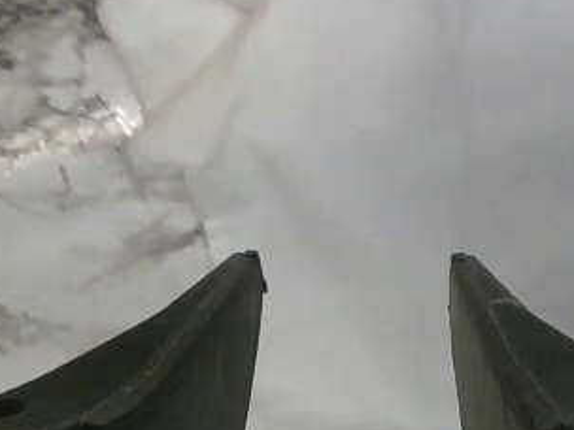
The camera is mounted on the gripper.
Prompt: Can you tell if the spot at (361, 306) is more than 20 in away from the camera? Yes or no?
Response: no

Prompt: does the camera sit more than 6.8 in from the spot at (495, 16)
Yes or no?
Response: yes

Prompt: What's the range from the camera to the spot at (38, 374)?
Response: 12.3 in

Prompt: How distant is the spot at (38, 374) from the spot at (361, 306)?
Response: 5.2 in

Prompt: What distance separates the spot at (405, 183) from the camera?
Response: 11.7 in

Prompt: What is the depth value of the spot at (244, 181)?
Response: 11.7 in

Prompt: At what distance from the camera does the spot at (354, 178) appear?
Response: 11.7 in

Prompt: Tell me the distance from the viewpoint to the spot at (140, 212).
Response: 11.9 in

